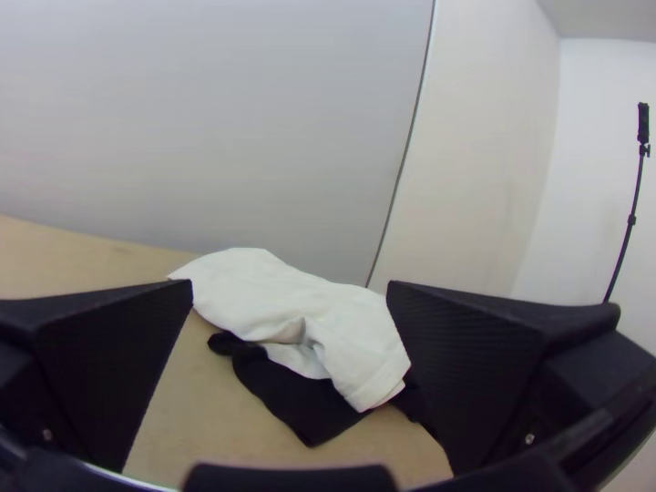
point (335, 111)/point (435, 295) closer to camera: point (435, 295)
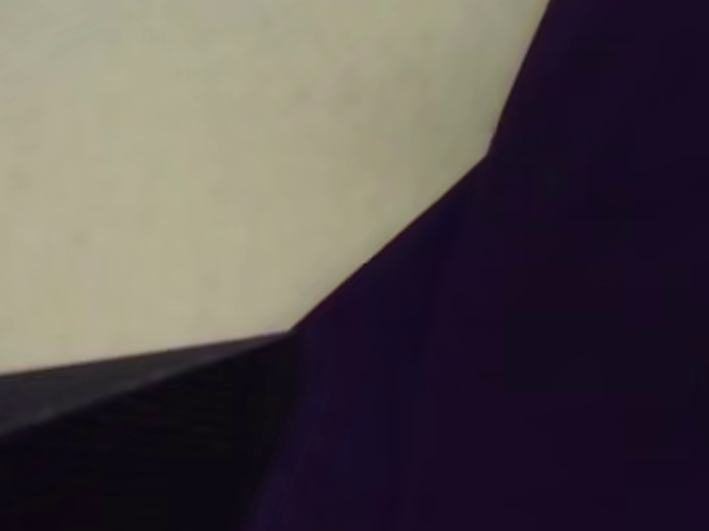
point (66, 227)/point (613, 517) closer to camera: point (613, 517)
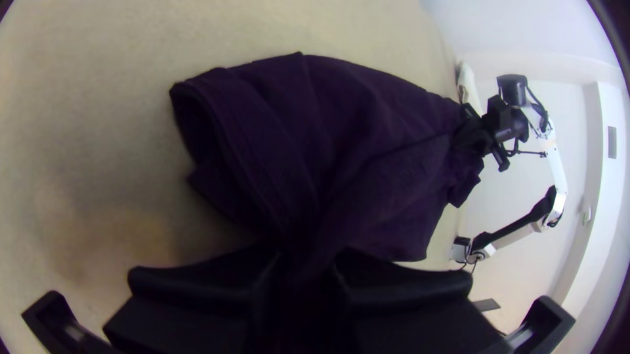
point (344, 24)/point (112, 240) closer to camera: point (112, 240)
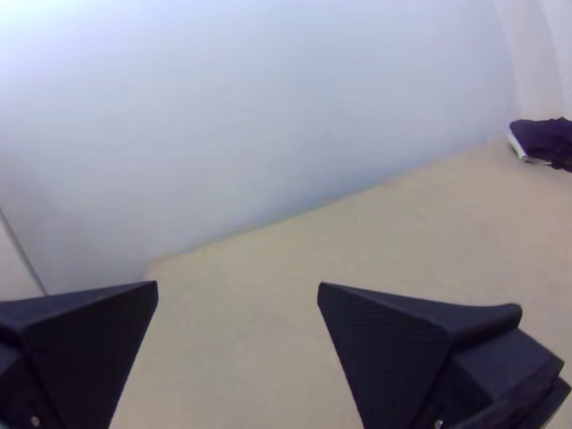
point (52, 247)/point (100, 361) closer to camera: point (100, 361)
